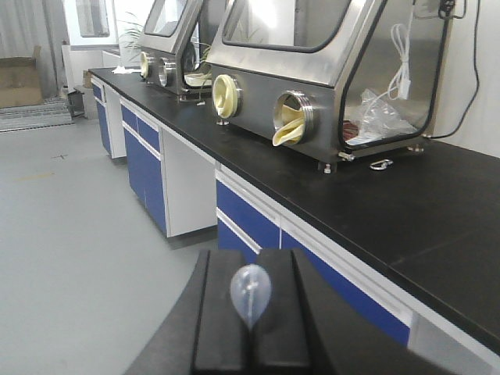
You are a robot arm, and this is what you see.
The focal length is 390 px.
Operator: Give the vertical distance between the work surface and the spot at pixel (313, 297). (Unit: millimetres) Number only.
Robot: 325
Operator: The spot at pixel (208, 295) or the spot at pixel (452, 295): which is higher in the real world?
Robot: spot at pixel (208, 295)
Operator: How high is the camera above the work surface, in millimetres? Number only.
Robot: 384
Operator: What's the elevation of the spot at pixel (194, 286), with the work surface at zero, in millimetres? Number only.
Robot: 322
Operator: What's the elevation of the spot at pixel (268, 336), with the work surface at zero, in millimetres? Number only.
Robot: 321
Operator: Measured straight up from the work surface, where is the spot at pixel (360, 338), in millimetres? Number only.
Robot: 328
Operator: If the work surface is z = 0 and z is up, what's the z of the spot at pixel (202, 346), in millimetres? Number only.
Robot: 323
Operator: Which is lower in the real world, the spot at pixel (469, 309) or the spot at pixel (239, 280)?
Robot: spot at pixel (469, 309)
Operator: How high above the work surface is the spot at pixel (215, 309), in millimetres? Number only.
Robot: 323
